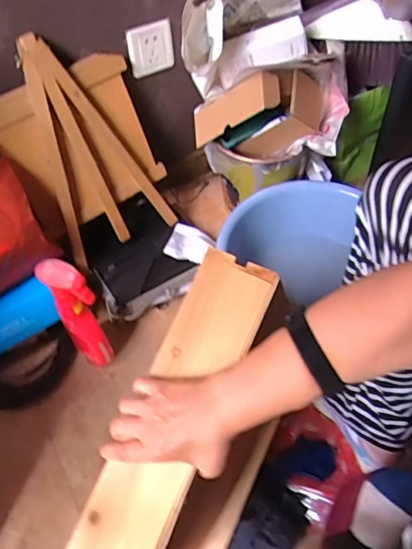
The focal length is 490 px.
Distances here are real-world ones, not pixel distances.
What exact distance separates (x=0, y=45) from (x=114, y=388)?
0.60 m

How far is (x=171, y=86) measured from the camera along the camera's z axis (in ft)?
3.31

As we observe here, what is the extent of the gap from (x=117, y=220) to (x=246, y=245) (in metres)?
0.27

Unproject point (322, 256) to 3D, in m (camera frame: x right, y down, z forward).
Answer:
(0.255, -0.040, 1.064)

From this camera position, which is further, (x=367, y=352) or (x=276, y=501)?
(x=276, y=501)

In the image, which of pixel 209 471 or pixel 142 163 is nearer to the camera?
pixel 209 471

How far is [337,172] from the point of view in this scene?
3.932 ft

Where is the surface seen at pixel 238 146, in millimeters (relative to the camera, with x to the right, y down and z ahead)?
(62, -250, 955)

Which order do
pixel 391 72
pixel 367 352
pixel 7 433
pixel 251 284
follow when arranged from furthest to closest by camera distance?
1. pixel 391 72
2. pixel 7 433
3. pixel 251 284
4. pixel 367 352

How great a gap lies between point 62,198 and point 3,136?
14.7 centimetres

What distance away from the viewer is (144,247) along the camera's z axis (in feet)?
3.28

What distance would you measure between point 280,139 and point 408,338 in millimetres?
633

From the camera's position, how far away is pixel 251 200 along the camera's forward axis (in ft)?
3.22

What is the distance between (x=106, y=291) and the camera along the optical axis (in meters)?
0.98

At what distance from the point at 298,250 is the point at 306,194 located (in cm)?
13.3

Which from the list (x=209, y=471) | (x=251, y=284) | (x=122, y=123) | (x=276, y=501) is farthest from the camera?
(x=122, y=123)

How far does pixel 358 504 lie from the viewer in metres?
0.52

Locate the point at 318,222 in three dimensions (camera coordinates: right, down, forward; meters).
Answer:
(0.231, -0.107, 1.006)

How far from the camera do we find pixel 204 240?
41.52 inches

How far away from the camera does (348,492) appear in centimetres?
54.0

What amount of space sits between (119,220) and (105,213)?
3.3 centimetres

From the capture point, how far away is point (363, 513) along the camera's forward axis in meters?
0.51
